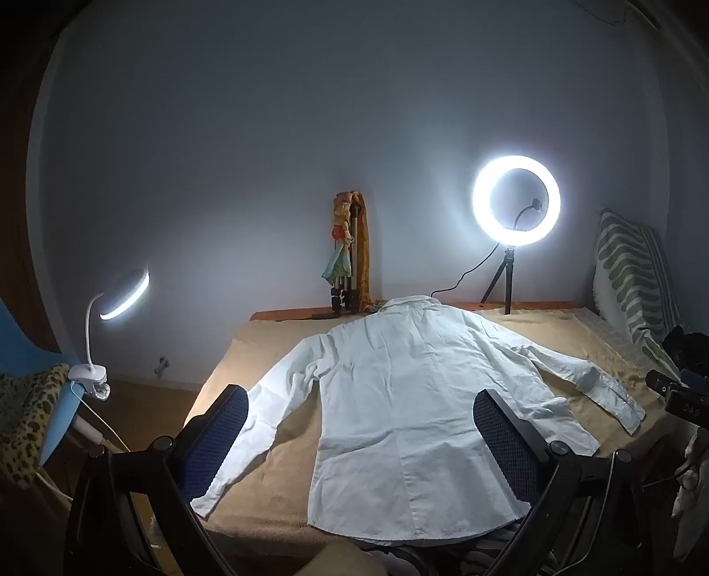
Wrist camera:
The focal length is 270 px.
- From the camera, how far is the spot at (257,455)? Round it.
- It's roughly 13 in from the lens.
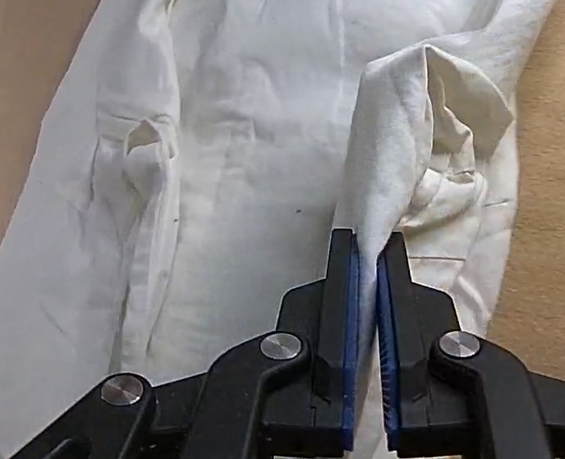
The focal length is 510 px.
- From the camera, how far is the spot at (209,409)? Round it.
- It's roughly 3 in from the lens.
